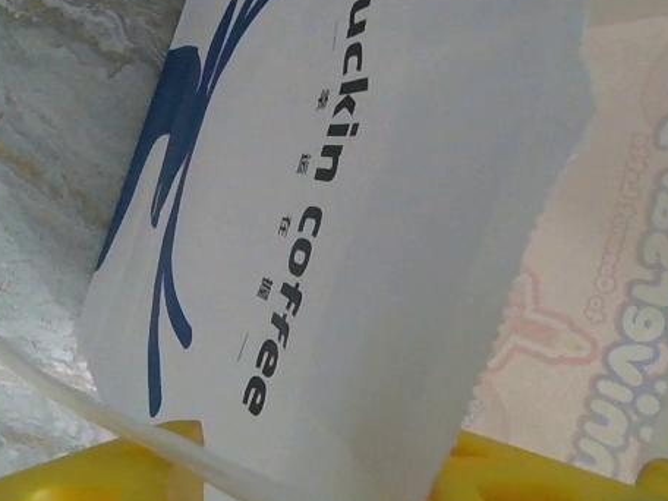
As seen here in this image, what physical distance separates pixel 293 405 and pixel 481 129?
0.055 m

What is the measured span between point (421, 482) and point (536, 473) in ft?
0.046

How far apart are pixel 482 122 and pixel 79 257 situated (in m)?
0.301

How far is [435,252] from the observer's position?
82mm

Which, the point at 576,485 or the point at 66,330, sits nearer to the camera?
the point at 576,485

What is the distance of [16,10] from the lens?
0.291 meters

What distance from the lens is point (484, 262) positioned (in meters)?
0.076

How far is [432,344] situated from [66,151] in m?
0.295

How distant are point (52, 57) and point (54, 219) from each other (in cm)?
9.0

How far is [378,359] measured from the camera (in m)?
0.087

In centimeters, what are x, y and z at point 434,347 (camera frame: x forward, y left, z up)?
(7.9, -1.3, -1.3)

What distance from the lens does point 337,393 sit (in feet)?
0.300

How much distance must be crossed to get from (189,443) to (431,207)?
4.9 centimetres

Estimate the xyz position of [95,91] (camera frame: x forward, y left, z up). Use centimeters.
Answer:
(31.6, 13.6, 9.1)

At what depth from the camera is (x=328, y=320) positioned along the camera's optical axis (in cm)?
9.9

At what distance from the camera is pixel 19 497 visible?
6.4 centimetres

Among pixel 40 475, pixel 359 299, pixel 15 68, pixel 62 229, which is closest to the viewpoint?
pixel 40 475

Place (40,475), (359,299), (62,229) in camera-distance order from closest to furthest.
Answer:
1. (40,475)
2. (359,299)
3. (62,229)

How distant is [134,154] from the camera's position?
327mm

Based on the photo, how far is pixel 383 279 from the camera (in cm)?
9.0

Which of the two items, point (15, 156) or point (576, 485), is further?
point (15, 156)

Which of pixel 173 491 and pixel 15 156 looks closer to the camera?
pixel 173 491

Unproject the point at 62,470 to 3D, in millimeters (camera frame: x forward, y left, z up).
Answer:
(70, 34, -28)
